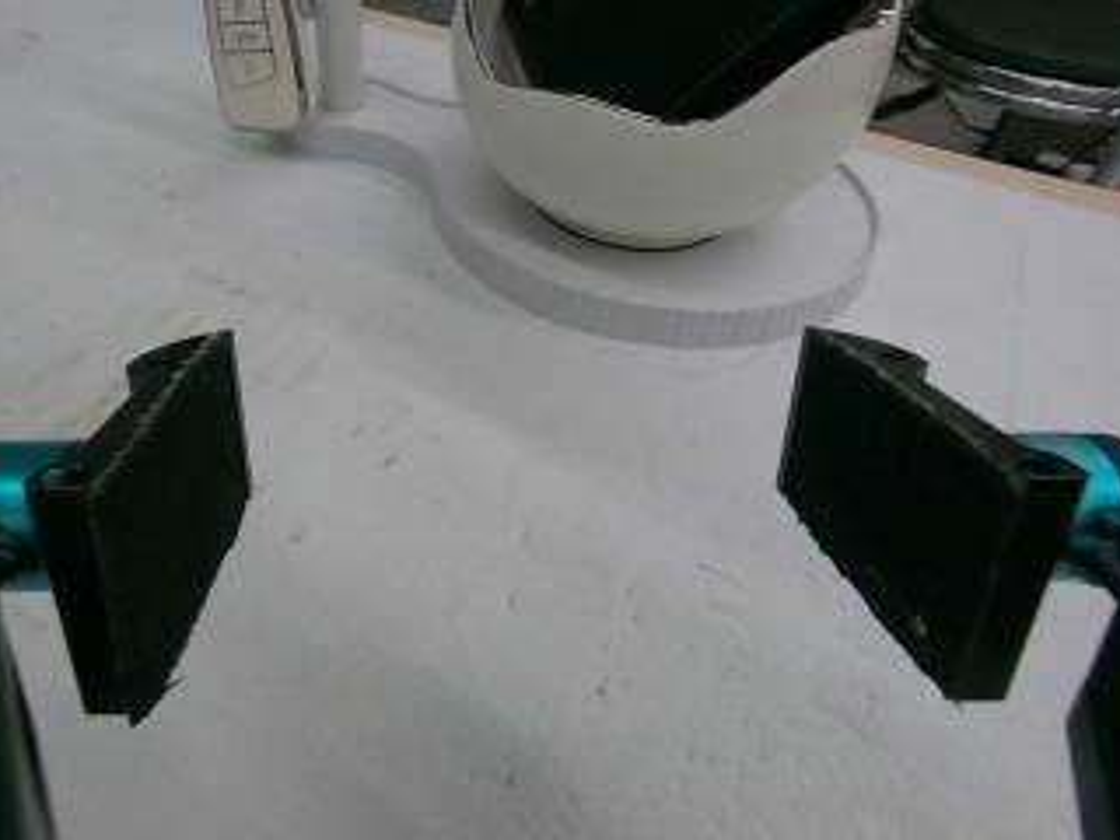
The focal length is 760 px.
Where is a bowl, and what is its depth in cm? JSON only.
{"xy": [642, 183], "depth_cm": 21.8}
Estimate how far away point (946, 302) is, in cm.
26.9
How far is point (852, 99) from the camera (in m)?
0.21
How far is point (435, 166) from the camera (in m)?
0.29
